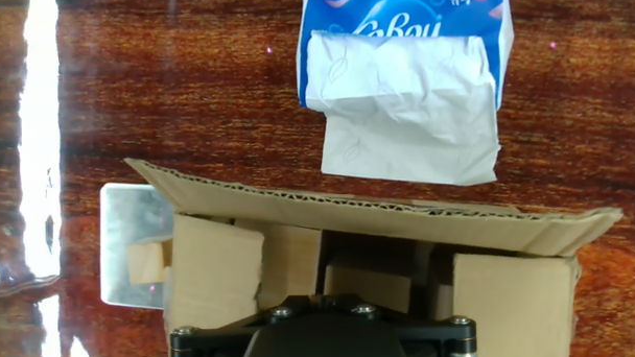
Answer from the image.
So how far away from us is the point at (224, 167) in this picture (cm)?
40.7 cm
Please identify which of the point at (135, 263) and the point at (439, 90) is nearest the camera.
the point at (439, 90)
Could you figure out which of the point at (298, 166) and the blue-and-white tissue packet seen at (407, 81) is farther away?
the point at (298, 166)
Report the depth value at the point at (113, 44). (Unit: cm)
41.9 cm
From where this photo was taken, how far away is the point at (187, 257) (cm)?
25.9 cm
